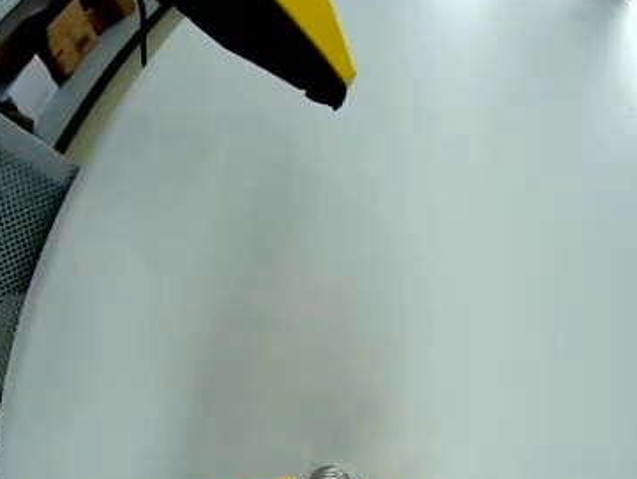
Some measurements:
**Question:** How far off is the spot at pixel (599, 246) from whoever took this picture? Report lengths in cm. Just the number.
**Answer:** 16.3

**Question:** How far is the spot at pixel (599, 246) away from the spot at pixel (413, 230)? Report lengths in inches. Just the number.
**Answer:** 4.2

